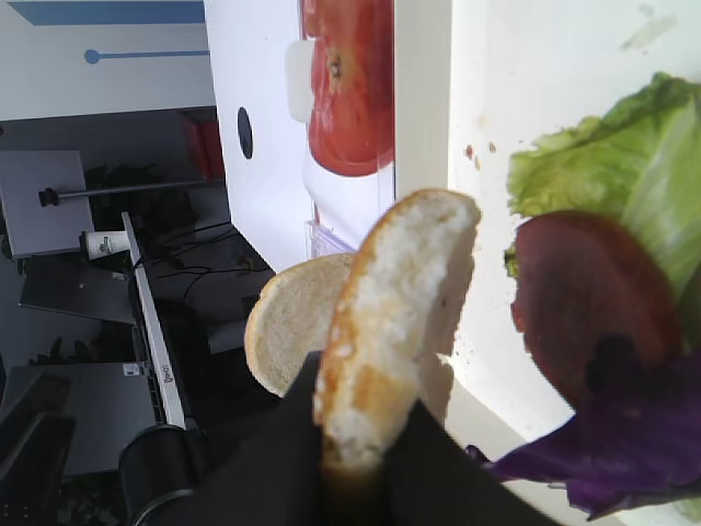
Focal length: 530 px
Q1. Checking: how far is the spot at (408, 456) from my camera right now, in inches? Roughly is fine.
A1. 3 in.

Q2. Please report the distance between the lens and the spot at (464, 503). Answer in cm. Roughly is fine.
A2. 7 cm.

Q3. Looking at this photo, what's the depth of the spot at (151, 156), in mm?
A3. 2433 mm.

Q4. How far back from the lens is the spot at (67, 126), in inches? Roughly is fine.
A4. 88 in.

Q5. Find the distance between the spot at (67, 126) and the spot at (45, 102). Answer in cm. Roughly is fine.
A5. 105 cm.

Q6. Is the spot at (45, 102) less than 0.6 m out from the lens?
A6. No.

